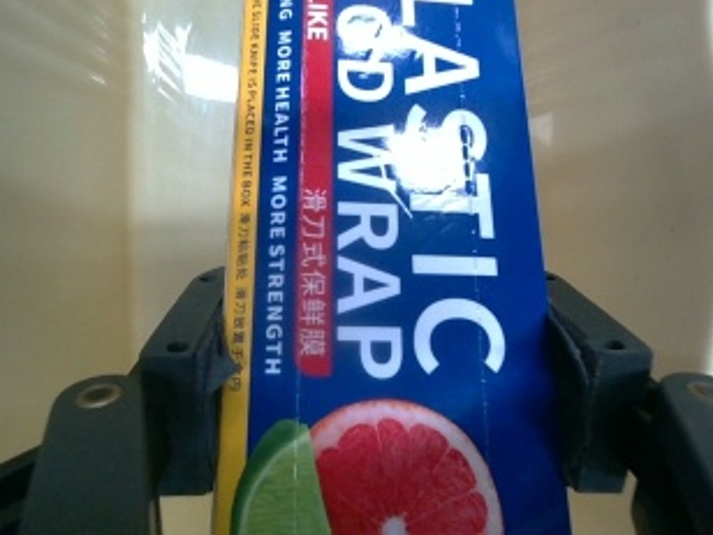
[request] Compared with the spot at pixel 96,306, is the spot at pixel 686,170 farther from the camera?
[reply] Yes
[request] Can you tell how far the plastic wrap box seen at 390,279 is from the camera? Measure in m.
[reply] ~0.085 metres
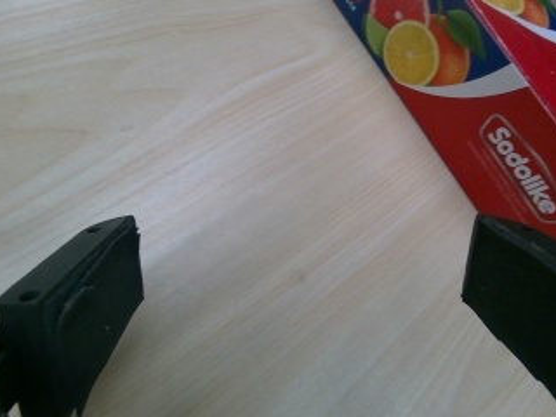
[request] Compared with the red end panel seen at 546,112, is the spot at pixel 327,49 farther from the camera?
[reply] Yes
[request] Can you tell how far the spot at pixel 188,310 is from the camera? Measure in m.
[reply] ~0.127 metres
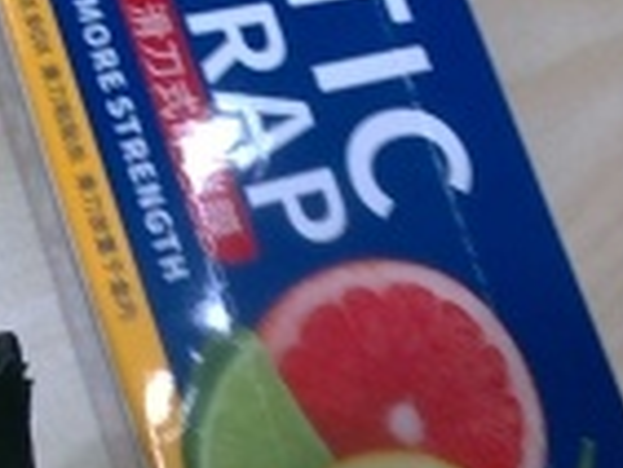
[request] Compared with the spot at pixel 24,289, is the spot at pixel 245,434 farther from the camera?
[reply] No
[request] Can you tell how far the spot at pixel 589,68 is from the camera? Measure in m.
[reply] ~0.179 metres
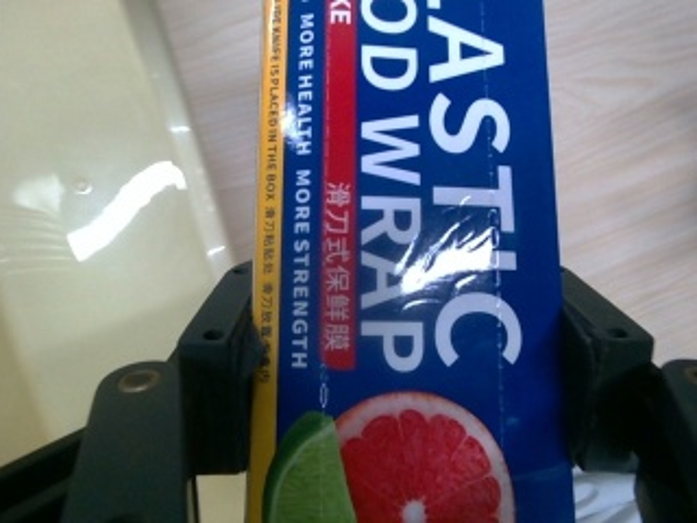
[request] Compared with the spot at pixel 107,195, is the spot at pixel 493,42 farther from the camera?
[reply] No
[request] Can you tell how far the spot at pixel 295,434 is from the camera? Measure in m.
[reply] ~0.076 metres
